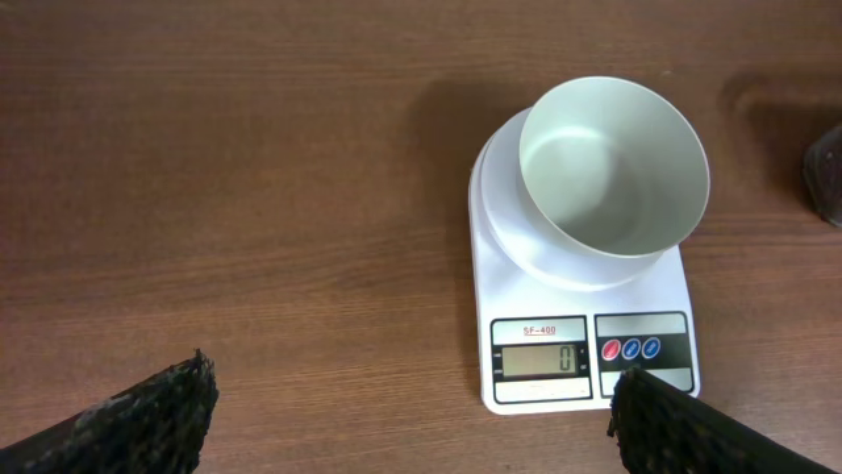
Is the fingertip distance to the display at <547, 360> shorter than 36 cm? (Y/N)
Y
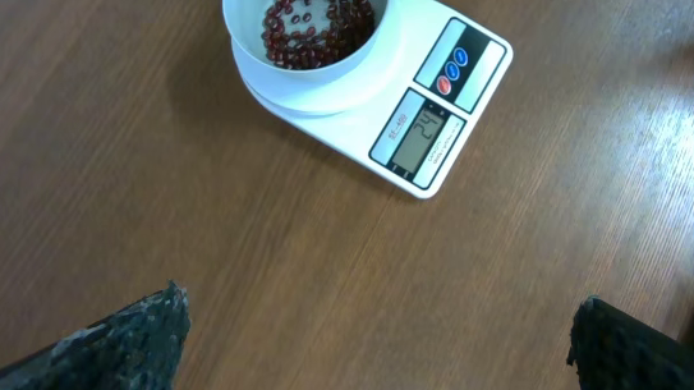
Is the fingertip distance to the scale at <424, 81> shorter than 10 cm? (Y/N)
N
